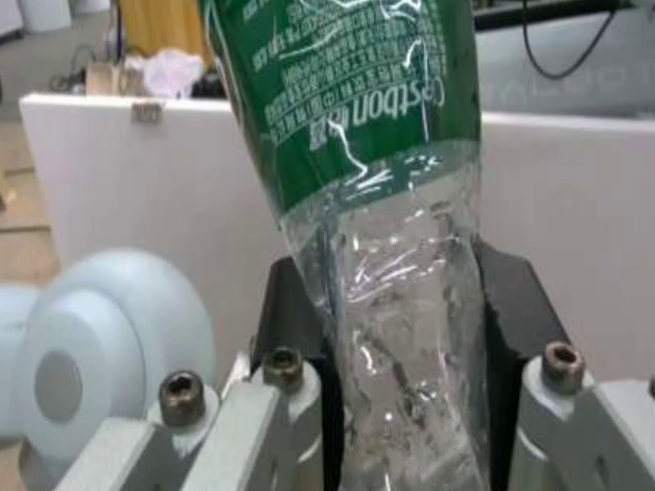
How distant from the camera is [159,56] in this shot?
6.950 feet

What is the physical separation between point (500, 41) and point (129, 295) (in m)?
0.850

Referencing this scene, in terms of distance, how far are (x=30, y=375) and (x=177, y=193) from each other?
508 mm

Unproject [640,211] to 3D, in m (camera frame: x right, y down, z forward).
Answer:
(0.362, -0.029, 0.573)

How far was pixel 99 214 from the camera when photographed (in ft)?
2.573

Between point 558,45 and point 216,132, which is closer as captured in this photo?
point 216,132

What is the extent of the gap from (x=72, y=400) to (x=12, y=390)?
3.5cm

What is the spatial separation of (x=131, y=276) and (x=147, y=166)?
1.679 feet

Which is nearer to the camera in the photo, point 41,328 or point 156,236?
point 41,328

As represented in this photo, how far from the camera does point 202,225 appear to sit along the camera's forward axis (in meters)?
0.736

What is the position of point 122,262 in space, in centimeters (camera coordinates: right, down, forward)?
(-10.1, 0.7, 25.5)

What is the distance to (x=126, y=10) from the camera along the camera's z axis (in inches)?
88.17

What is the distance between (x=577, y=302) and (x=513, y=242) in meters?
0.102

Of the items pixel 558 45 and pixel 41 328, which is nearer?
pixel 41 328

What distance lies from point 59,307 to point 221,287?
53.4cm

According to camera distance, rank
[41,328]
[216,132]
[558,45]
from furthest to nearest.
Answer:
[558,45]
[216,132]
[41,328]

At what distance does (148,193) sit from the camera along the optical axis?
2.434ft

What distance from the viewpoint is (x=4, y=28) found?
3217 millimetres

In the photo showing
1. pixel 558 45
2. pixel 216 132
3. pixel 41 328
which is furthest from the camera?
pixel 558 45

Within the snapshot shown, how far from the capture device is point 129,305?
0.243 m

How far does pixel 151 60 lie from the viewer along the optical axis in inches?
83.37

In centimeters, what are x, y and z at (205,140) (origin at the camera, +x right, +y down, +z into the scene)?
(-16.2, -10.4, 68.6)

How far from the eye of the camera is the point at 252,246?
2.375 ft
